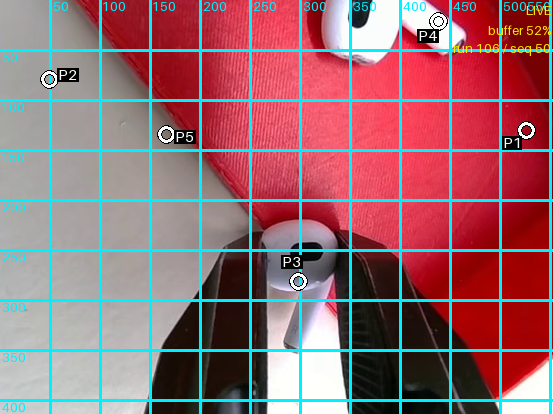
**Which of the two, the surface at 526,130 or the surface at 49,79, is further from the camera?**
surface at 526,130

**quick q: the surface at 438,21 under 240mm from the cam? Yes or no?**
Yes.

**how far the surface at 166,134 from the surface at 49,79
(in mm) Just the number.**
27

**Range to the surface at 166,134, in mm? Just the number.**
98

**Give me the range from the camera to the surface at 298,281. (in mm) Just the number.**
94

